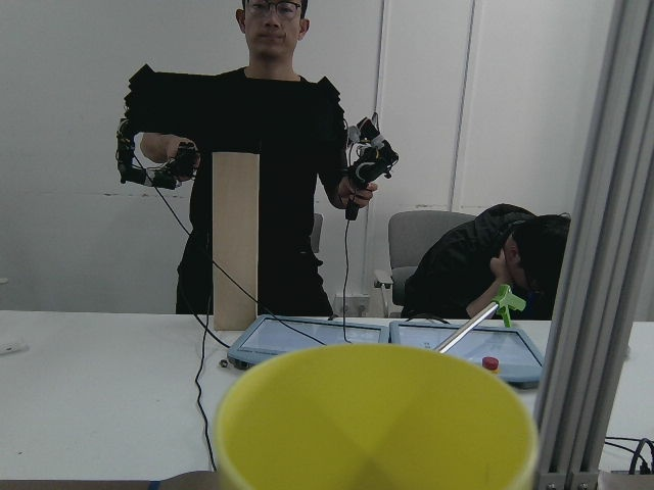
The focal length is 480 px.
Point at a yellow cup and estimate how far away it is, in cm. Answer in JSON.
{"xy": [334, 418], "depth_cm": 16.0}
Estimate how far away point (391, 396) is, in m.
0.164
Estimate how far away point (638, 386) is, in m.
0.895
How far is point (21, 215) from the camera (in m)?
2.207
